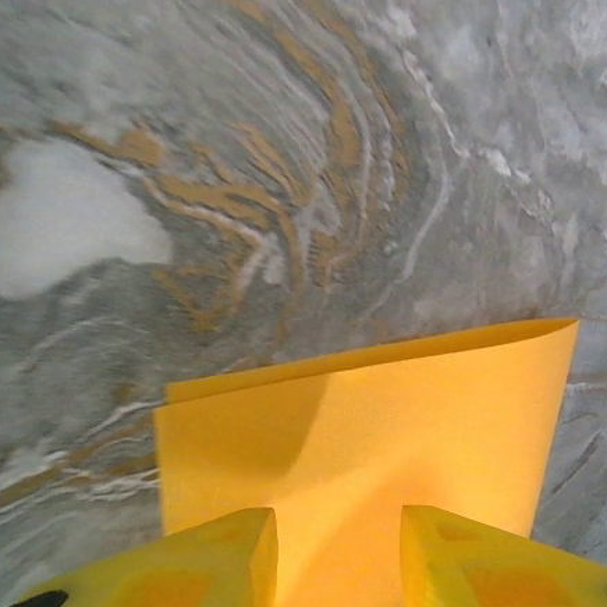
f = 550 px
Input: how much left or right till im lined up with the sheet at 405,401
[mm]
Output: Right: 13 mm
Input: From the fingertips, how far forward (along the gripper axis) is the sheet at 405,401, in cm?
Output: 2.1 cm
